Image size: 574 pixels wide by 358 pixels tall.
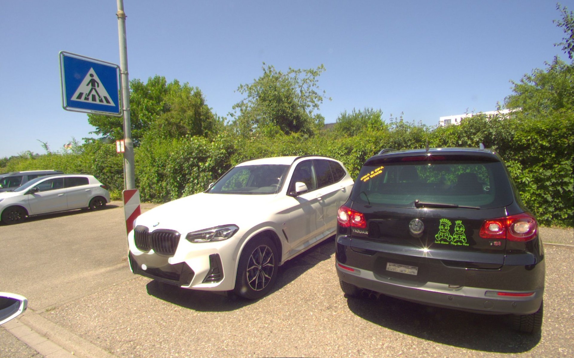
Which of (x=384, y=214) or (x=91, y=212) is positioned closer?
(x=384, y=214)

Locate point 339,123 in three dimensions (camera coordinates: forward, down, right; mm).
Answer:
(28756, -5750, 5107)

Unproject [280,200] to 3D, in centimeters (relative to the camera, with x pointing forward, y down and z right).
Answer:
(397, 21, -9)

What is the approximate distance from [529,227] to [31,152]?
31101 millimetres

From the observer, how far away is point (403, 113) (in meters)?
7.73

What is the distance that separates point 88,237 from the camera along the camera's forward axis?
706 centimetres

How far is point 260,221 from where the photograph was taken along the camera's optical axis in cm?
346

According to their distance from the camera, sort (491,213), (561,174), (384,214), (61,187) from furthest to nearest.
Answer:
(61,187) → (561,174) → (384,214) → (491,213)

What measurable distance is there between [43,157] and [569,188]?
27670mm

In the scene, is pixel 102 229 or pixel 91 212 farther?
pixel 91 212

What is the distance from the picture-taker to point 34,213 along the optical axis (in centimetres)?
1002

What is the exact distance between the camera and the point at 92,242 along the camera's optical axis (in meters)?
6.51

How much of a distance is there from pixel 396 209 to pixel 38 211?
39.9 ft

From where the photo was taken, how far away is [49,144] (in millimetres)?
22092

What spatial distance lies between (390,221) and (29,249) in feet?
24.3

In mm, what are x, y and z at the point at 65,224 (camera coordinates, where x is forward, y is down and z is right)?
(8902, 1161, -6737)

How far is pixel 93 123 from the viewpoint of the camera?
24.5 metres

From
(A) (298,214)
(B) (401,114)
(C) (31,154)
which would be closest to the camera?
(A) (298,214)

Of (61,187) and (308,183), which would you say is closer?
(308,183)

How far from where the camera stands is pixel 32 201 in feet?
32.6

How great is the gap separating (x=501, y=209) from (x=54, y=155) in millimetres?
26318

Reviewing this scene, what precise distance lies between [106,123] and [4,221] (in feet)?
53.9

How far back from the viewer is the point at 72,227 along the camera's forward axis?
8333 millimetres
